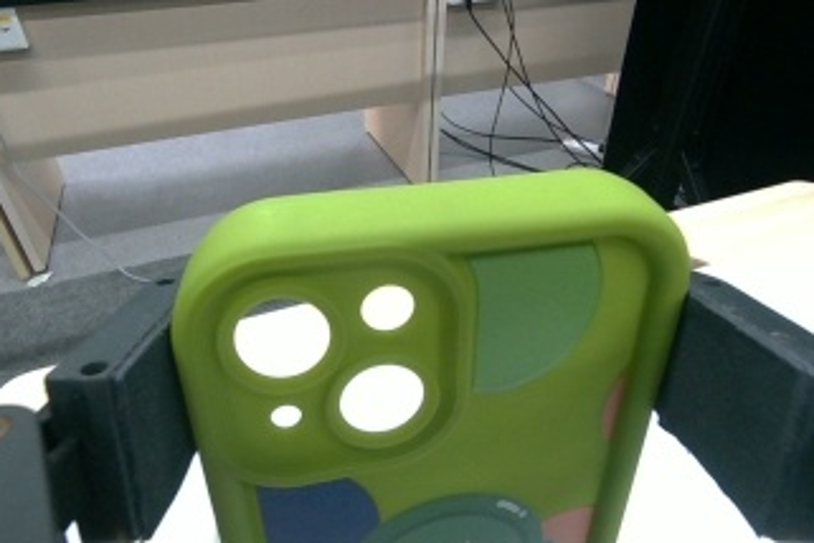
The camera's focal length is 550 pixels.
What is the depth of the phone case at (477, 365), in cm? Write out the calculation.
Actual span ≈ 6.9 cm
Endpoints: (178, 365), (663, 365)
Span in the image = 663 - 178 = 485 px
Depth = focal length * actual span / span in the image = 550 * 6.9 / 485 = 7.8 cm
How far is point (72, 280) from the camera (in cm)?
151.3
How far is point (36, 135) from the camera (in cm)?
137.5
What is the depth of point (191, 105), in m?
1.474
